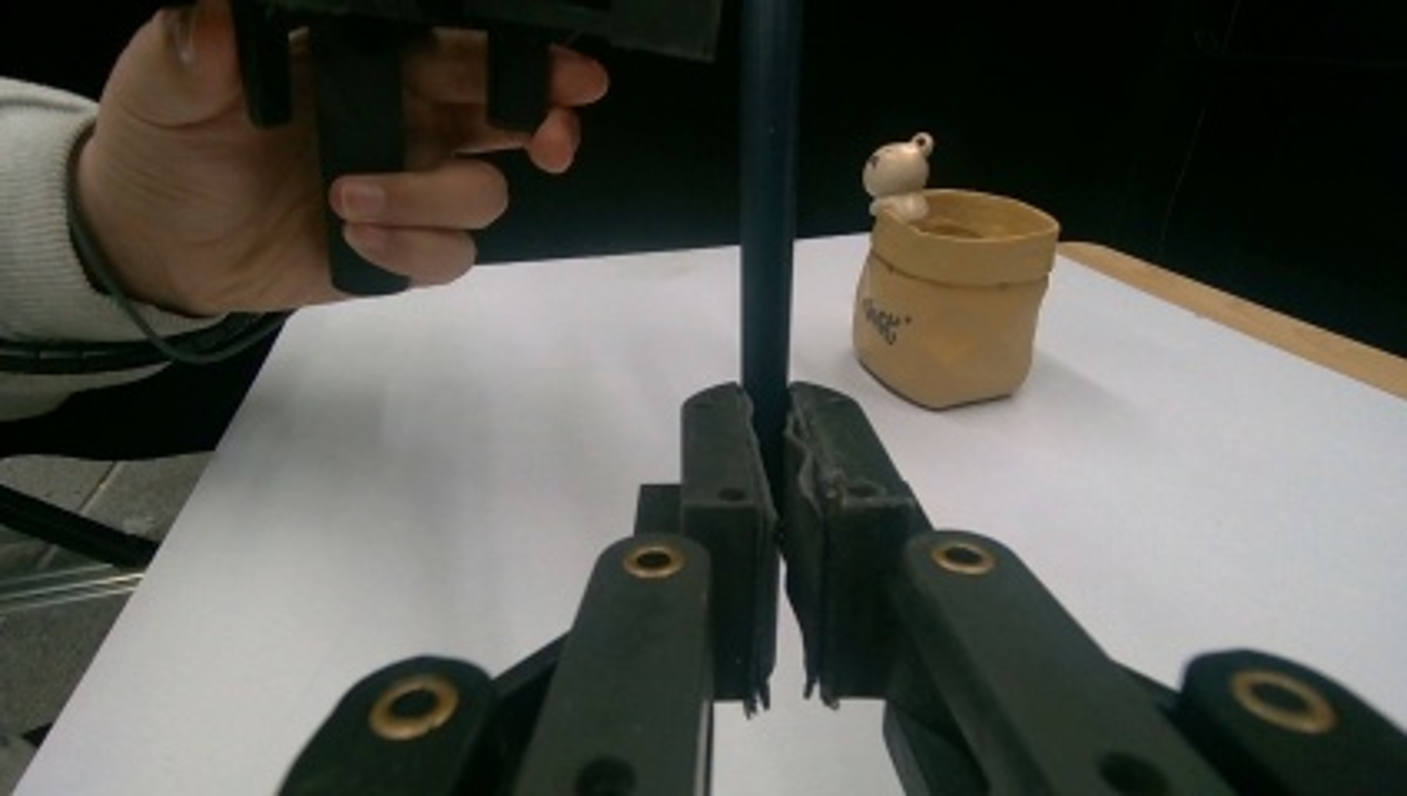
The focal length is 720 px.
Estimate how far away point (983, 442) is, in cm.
28.9
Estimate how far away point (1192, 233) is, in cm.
127.6
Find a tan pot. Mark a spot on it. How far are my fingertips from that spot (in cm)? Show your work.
Where the fingertips would meet: at (759, 439), depth ≈ 11.2 cm
Tan pot: at (954, 276), depth ≈ 28.3 cm
Ahead = object depth − fingertip depth = 28.3 − 11.2 = 17.1 cm
Right of the fingertips ≈ 9.0 cm
Down from the fingertips ≈ -5.4 cm
Total distance = √(ahead² + right² + down²) = √(17.1² + 9.0² + (-5.4)²) = 20.1 cm
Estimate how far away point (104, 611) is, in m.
0.887
